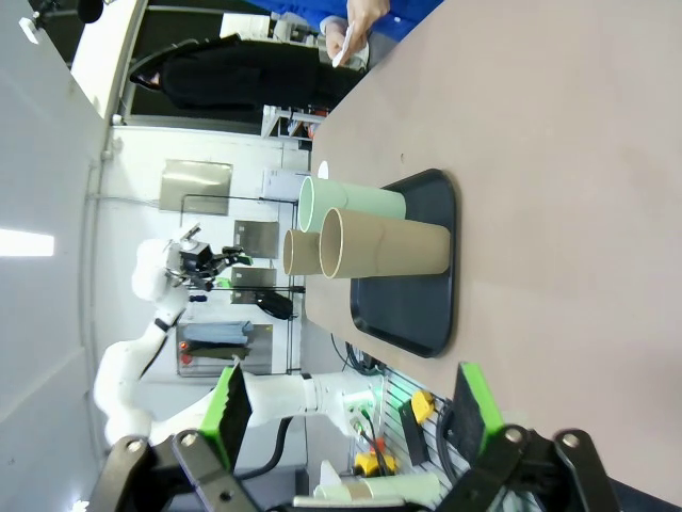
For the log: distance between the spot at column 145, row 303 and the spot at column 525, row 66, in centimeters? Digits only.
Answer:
429.2
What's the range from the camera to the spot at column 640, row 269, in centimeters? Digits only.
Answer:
24.2
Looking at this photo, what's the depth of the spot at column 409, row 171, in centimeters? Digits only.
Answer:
60.5
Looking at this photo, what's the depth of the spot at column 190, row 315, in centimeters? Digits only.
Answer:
398.6
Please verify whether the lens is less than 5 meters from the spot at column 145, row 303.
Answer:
yep
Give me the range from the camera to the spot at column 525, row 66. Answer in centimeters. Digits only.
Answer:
35.5
